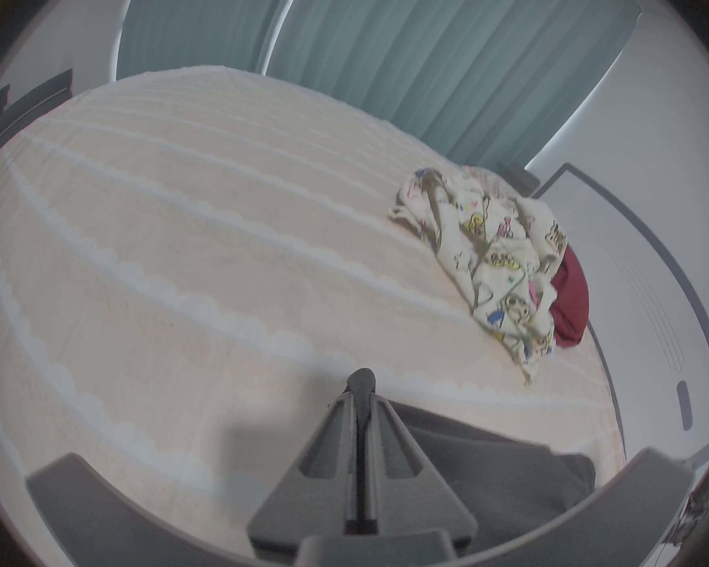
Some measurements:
**Question:** If you stretched a string from the surface at x=301, y=307 straight to the surface at x=445, y=296, how long would it be (inches)?
**Answer:** 5.7 inches

**Question:** distance from camera to the surface at x=472, y=205 (inches)?
**Answer:** 9.6 inches

**Question:** For this photo, is the surface at x=445, y=296 or the surface at x=320, y=293 closer to the camera?
**Answer:** The surface at x=320, y=293

**Question:** How far is the surface at x=299, y=242 from where the picture was taken (inches)?
**Answer:** 6.3 inches

**Question:** For my depth test, please say which of the surface at x=314, y=425 and the surface at x=426, y=239 is the farther object.
**Answer:** The surface at x=426, y=239

